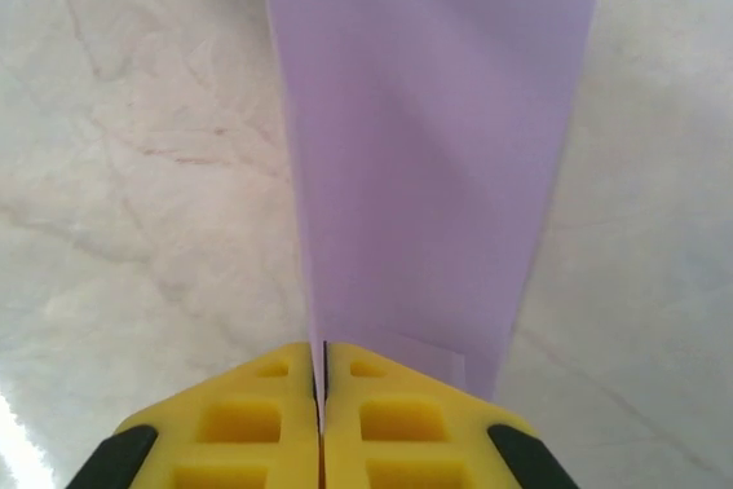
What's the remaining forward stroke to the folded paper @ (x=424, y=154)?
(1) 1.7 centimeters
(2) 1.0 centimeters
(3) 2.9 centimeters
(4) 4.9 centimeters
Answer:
(4)
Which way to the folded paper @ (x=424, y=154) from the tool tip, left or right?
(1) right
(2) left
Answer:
(1)
